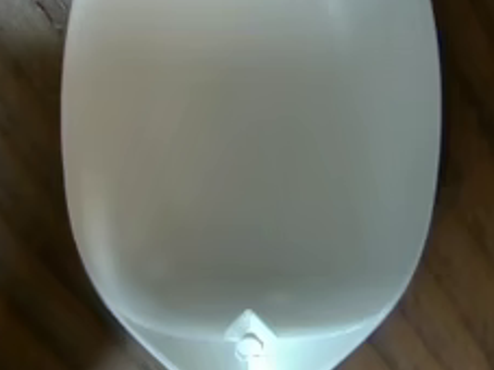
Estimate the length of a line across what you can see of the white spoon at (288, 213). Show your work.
Actual span: about 4.0 cm
Endpoints: (70, 213), (429, 213)
Span in the image = 429 - 70 = 359 px
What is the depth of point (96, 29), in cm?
6.8
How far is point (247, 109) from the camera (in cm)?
7.3
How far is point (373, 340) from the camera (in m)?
0.087
